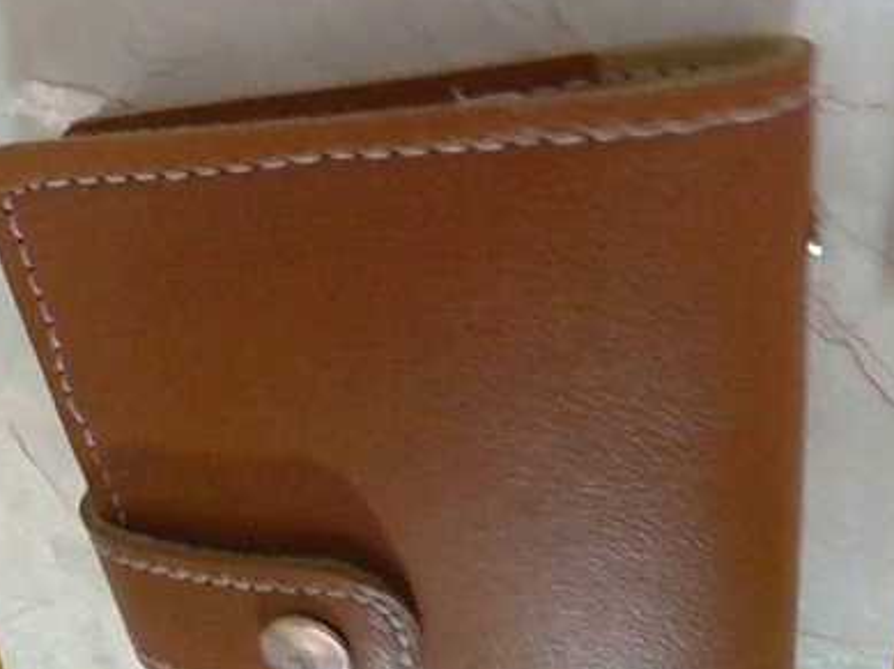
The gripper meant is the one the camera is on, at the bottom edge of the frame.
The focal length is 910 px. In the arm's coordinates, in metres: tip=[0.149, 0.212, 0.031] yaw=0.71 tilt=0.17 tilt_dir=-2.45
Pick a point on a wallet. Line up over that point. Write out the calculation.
Wallet: pixel (424, 364)
Going straight down, the gripper lands at: (447, 632)
Offset right in the picture ≈ -0.002 m
Offset up in the picture ≈ 0.032 m
Picture right, in the arm's axes = (cos(yaw), sin(yaw)) = (cos(0.71), sin(0.71)) = (0.758, 0.652)
Picture up, in the arm's axes = (-sin(yaw), cos(yaw)) = (-0.652, 0.758)
Move = offset right × picture right + offset up × picture up = -0.002 × (0.758, 0.652) + 0.032 × (-0.652, 0.758) = (-0.022, 0.023) m
Goal = tip + move = (0.149, 0.212) + (-0.022, 0.023) = (0.127, 0.235) m
Length of the move = √((-0.022)² + 0.023²) = 0.032 m
Lined up to begin with (within 0.02 m)? 0.032 ≥ 0.02, so no
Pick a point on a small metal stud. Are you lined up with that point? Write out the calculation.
Small metal stud: pixel (306, 651)
Going straight down, the gripper lands at: (447, 632)
Offset right in the picture ≈ -0.014 m
Offset up in the picture ≈ -0.001 m
Picture right, in the arm's axes = (cos(yaw), sin(yaw)) = (cos(0.71), sin(0.71)) = (0.758, 0.652)
Picture up, in the arm's axes = (-sin(yaw), cos(yaw)) = (-0.652, 0.758)
Move = offset right × picture right + offset up × picture up = -0.014 × (0.758, 0.652) + (-0.001) × (-0.652, 0.758) = (-0.010, -0.010) m
Goal = tip + move = (0.149, 0.212) + (-0.010, -0.010) = (0.139, 0.202) m
Length of the move = √((-0.010)² + (-0.010)²) = 0.014 m
Lined up (within 0.02 m)? 0.014 < 0.02, so yes
